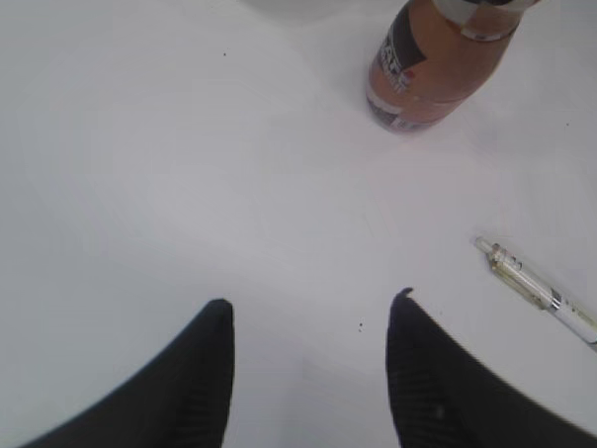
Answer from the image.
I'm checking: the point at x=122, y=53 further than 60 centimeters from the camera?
no

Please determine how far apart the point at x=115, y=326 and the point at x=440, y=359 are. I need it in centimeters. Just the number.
23.5

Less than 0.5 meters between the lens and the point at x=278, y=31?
yes

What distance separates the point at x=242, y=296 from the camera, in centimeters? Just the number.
29.0

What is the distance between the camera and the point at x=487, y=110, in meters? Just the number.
0.321

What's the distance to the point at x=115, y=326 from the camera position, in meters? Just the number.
0.282

